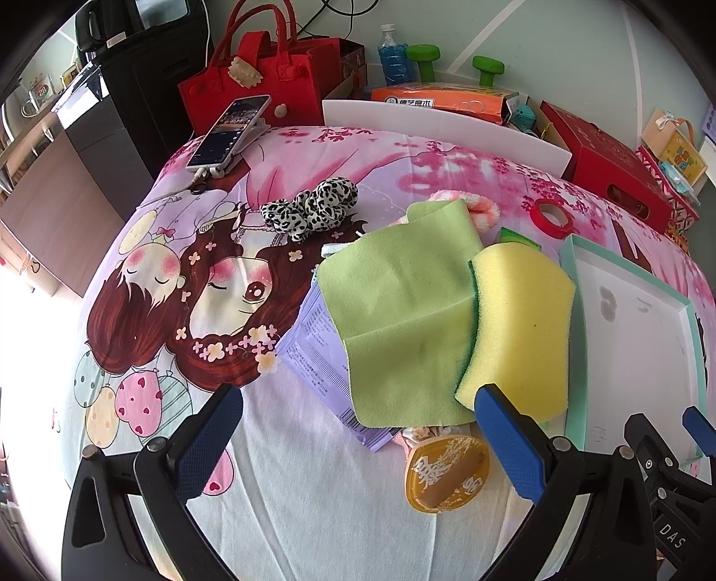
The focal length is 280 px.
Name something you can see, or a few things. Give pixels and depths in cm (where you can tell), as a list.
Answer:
- green cloth (402, 322): 14.5 cm
- orange round snack cup (445, 476): 12.2 cm
- phone (228, 132): 30.3 cm
- leopard-print scrunchie (313, 208)
- purple packet (313, 339): 16.9 cm
- yellow sponge (519, 322): 12.3 cm

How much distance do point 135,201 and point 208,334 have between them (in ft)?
1.954

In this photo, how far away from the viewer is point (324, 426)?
0.563 ft

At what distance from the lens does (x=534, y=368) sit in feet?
0.397

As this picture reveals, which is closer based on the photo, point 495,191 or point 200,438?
point 200,438

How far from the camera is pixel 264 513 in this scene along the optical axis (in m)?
0.143

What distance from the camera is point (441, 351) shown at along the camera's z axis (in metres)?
0.144

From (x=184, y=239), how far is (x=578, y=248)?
41.9 cm

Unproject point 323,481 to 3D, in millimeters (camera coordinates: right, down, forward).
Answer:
(-22, 114, 154)

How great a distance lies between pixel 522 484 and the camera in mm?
61

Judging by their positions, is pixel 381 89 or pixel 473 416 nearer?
pixel 473 416

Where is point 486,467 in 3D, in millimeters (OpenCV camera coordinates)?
(73, 90, 124)

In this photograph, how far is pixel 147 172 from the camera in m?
0.388

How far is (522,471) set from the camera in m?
0.063

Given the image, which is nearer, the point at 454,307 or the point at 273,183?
the point at 454,307

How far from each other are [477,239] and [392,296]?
7.2cm

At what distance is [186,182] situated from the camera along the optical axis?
288 mm

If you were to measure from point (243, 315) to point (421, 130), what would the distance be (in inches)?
14.10
